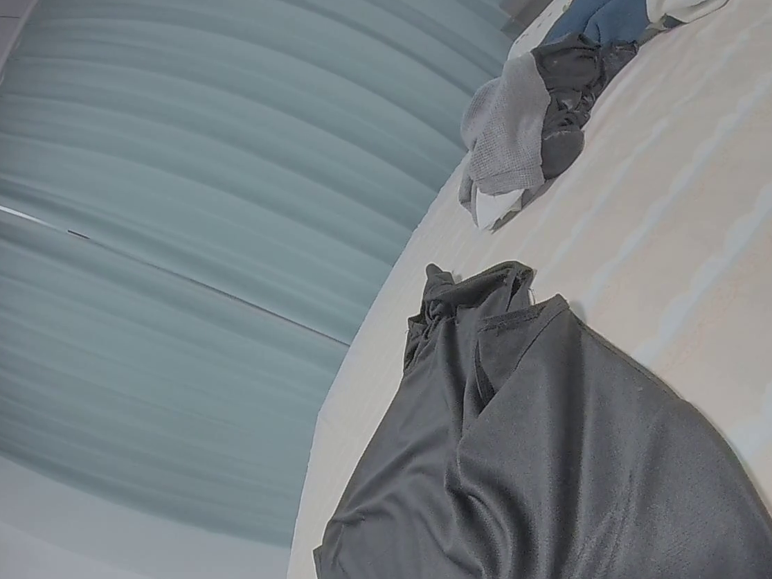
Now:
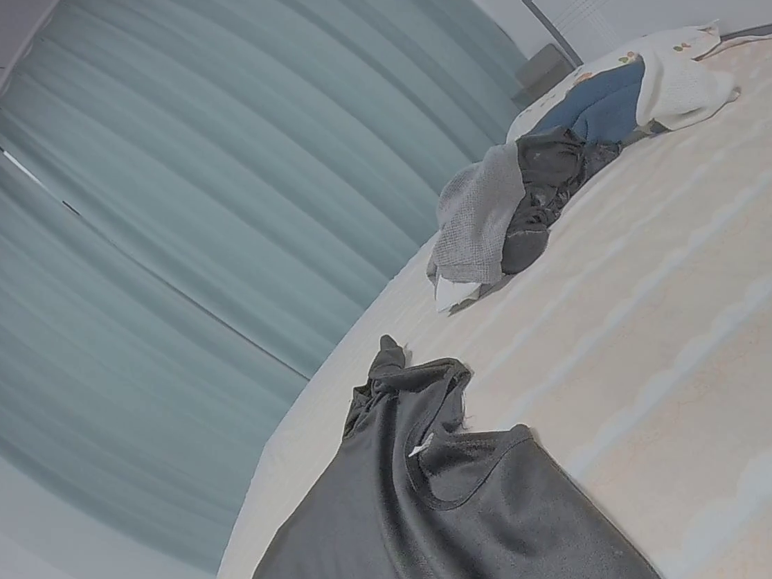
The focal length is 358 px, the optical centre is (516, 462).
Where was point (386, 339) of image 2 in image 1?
[432, 268]
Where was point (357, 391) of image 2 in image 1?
[412, 321]
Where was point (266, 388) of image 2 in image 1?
[308, 360]
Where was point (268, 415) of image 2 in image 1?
[316, 387]
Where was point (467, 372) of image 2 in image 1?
[530, 270]
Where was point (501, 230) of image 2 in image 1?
[536, 135]
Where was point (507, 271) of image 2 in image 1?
[547, 175]
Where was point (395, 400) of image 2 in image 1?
[454, 320]
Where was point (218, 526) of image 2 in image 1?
[284, 503]
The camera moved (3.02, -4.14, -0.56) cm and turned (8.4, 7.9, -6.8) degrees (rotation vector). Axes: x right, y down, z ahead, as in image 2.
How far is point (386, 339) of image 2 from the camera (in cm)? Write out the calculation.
Same point in image 1: (432, 268)
Lens distortion: too large to triangulate
Depth ≈ 47.8 cm
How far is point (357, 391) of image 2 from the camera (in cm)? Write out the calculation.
Same point in image 1: (412, 321)
Lens distortion: too large to triangulate
Depth ≈ 43.9 cm
